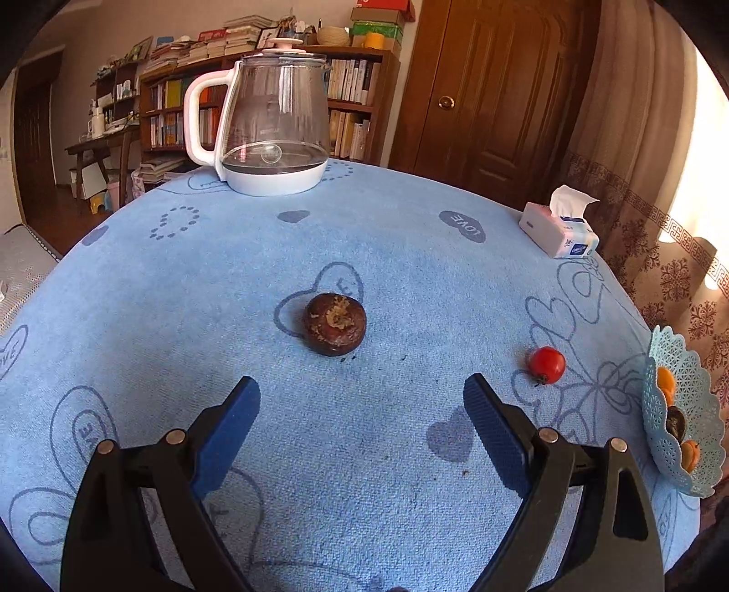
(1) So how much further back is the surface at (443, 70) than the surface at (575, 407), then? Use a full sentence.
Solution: Seen from the camera, the surface at (443, 70) lies further off than the surface at (575, 407) by about 29.5 inches.
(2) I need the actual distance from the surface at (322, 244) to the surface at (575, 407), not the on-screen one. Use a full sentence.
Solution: The straight-line distance between the surface at (322, 244) and the surface at (575, 407) is 10.2 inches.
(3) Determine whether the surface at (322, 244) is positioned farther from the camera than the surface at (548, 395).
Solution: yes
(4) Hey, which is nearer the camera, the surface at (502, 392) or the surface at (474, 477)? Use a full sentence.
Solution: Weighing the surface at (502, 392) against the surface at (474, 477) for camera distance, the nearer is the surface at (474, 477).
